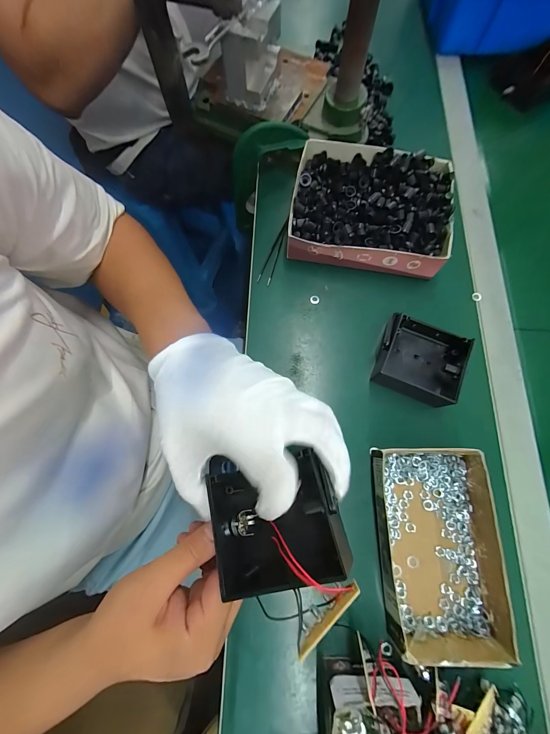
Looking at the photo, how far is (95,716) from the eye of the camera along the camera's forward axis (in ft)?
0.912

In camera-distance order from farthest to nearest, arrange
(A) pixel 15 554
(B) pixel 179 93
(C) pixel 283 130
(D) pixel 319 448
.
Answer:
1. (B) pixel 179 93
2. (C) pixel 283 130
3. (A) pixel 15 554
4. (D) pixel 319 448

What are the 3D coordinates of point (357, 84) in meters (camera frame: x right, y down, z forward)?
(0.109, -0.374, 0.370)

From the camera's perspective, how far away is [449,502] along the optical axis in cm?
29.7

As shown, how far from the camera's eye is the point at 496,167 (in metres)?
0.558

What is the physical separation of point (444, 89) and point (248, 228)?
423 millimetres

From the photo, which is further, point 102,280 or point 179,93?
point 179,93

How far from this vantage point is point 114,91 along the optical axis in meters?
0.508

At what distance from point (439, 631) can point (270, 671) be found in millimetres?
166

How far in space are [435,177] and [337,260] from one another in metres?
0.167

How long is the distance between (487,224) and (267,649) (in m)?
0.565

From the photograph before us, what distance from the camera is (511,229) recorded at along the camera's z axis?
694mm

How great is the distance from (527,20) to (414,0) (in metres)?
0.190

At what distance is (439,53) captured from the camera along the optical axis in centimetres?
46.8

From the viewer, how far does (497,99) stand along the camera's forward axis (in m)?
0.474

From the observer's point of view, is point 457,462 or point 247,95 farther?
point 247,95

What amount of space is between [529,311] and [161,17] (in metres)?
1.029

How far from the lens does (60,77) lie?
376 mm

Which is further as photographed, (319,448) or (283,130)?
(283,130)

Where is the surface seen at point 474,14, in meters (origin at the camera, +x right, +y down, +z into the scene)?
(0.303, -0.534, 0.424)

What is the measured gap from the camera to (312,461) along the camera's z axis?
19.0cm

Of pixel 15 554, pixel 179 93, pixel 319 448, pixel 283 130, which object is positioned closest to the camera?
pixel 319 448

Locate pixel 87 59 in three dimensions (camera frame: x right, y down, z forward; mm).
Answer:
(-242, -398, 363)
